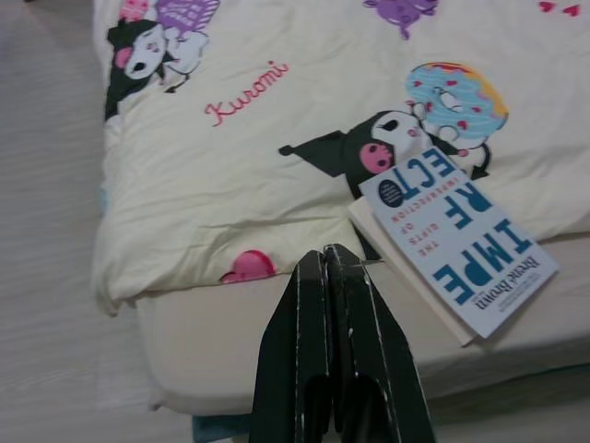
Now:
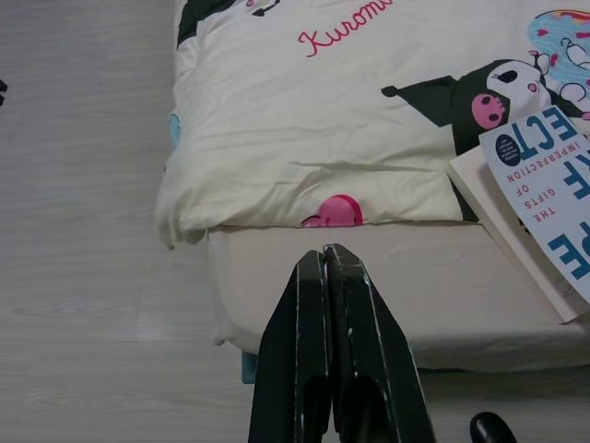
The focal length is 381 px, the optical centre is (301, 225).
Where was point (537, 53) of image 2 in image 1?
[413, 103]
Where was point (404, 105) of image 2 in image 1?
[299, 162]
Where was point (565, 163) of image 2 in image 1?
[446, 198]
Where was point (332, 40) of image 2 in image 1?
[235, 108]
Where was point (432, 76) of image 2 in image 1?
[323, 132]
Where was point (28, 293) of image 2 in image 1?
out of view
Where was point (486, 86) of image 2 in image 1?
[371, 136]
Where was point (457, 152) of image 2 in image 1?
[355, 197]
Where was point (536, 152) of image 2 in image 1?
[418, 191]
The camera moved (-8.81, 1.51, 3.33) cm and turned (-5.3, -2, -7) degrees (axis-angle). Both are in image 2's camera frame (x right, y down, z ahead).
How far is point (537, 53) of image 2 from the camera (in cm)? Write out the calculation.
Match in image 1: (413, 103)
Lens distortion: small
Without the rotation = (413, 103) rotated by (5.3, 2, 7) degrees = (449, 78)
Shift in x = 449 − 537 = -88 px
Pixels from centre = 449 − 301 = 148 px
Depth = (focal length × move right − pixels from centre × move ahead) ÷ shift = (381 × (-8.81) − 148 × 3.33) ÷ (-88) = (-3356.61 − 492.84) ÷ (-88) = -3849.45 ÷ (-88) = 43.7 cm
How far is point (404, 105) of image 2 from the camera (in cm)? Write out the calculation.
Match in image 1: (299, 162)
Lens distortion: small
Without the rotation = (299, 162) rotated by (5.3, 2, 7) degrees = (322, 126)
Shift in x = 322 − 404 = -82 px
Pixels from centre = 322 − 301 = 21 px
Depth = (focal length × move right − pixels from centre × move ahead) ÷ shift = (381 × (-8.81) − 21 × 3.33) ÷ (-82) = (-3356.61 − 69.93) ÷ (-82) = -3426.54 ÷ (-82) = 41.8 cm
